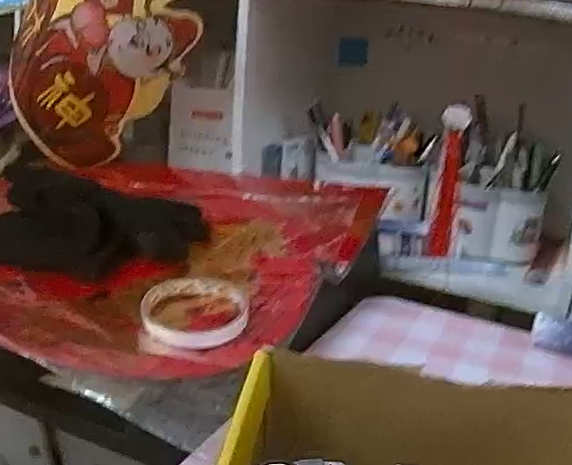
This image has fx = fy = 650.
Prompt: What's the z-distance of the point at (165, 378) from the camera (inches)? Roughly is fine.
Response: 16

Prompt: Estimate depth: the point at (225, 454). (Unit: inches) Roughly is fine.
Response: 8

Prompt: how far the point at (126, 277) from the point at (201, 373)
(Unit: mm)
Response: 153

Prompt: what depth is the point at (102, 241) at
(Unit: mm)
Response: 554

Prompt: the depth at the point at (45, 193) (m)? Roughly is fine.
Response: 0.60

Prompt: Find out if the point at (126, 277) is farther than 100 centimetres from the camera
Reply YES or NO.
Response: NO

